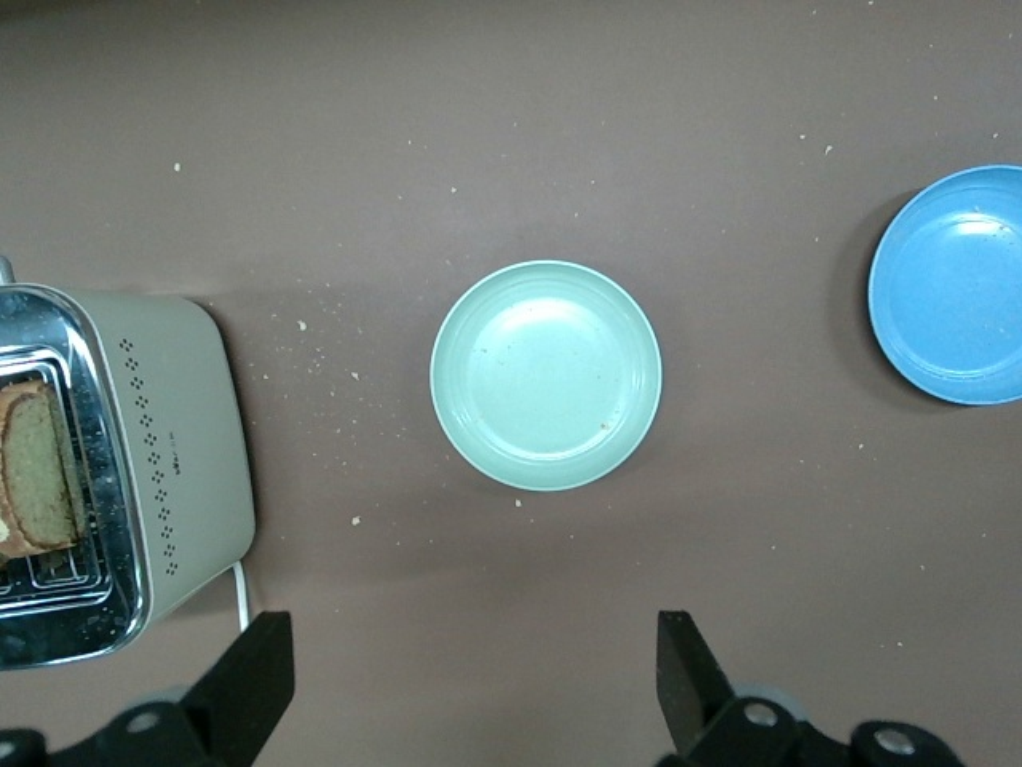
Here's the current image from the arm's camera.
For the beige toaster, the stationary target, which direction must the pale green plate near column 545, row 376 be moved horizontally in the image?
Answer:
left
Is the 27 cm opening of the gripper too small for the pale green plate near column 545, row 376? Answer yes or no.
Answer:
no
In terms of the image's left and right, which way does the beige toaster go to reach the blue plate near column 957, row 283?
Answer:
right
Toward the blue plate near column 957, row 283 in the image: is the beige toaster moved up or down?
Answer:
up
